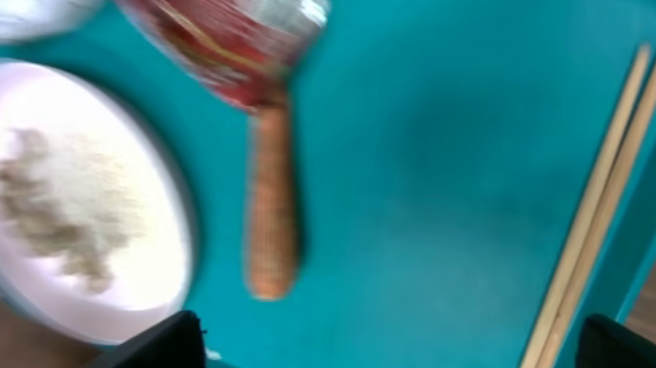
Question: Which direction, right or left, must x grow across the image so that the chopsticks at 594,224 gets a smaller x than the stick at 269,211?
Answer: Left

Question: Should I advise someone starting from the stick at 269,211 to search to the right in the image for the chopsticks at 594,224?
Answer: Yes

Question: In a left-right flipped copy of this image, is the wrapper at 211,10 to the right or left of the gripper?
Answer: Right

